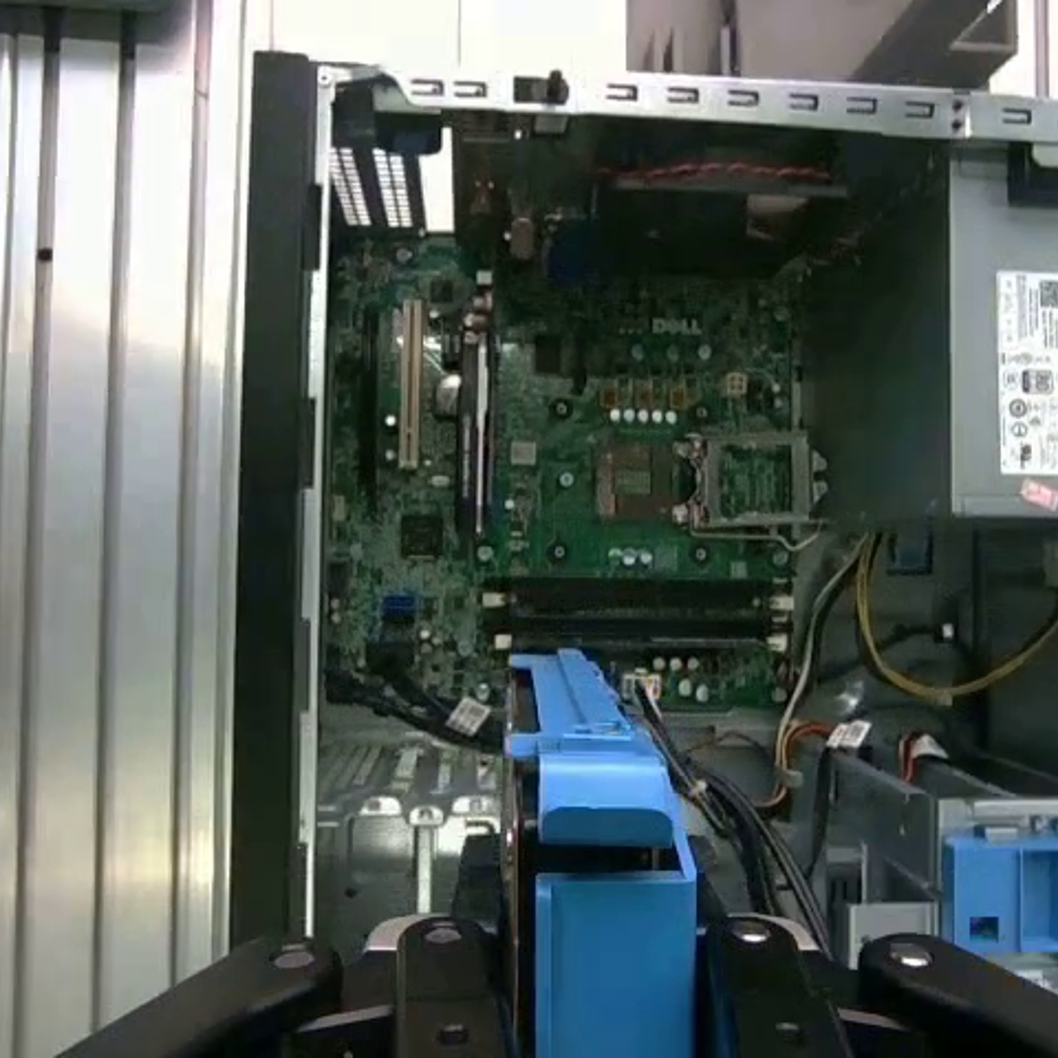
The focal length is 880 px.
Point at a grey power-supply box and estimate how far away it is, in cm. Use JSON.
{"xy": [981, 386], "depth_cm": 32.8}
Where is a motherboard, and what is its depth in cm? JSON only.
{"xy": [569, 463], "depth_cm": 46.0}
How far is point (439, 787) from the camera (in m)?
0.333
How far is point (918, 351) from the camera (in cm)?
35.2
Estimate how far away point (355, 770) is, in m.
0.373
